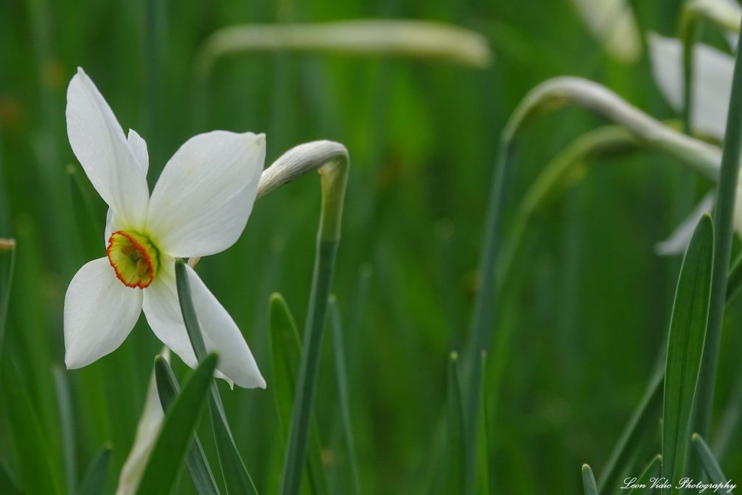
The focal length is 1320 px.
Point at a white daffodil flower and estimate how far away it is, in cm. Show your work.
Position in the image: (157, 236)
Edge pixels: (82, 69), (186, 364)
Size in the image = sqrt((186 - 82)^2 + (364 - 69)^2) = 313 px
Physical size: about 5.7 cm
Distance from the camera = focal length * physical size / size in the image = 1320 * 5.7 / 313 = 24.0 cm
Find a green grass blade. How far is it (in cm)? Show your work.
Position in the image: (686, 349)
Edge pixels: (666, 491), (707, 215)
Size in the image = sqrt((707 - 666)^2 + (491 - 215)^2) = 279 px
Physical size: about 5.5 cm
Distance from the camera = focal length * physical size / size in the image = 1320 * 5.5 / 279 = 26.0 cm
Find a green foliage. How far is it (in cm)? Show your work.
Position in the image: (177, 431)
Edge pixels: (150, 492), (211, 354)
Size in the image = sqrt((211 - 150)^2 + (492 - 354)^2) = 151 px
Physical size: about 2.6 cm
Distance from the camera = focal length * physical size / size in the image = 1320 * 2.6 / 151 = 22.7 cm
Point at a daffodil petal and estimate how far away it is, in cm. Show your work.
Position in the image: (105, 152)
Edge pixels: (72, 79), (138, 224)
Size in the image = sqrt((138 - 72)^2 + (224 - 79)^2) = 159 px
Physical size: about 2.9 cm
Distance from the camera = focal length * physical size / size in the image = 1320 * 2.9 / 159 = 24.1 cm
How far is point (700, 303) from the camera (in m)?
0.259
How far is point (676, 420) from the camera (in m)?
0.262
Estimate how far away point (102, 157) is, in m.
0.241
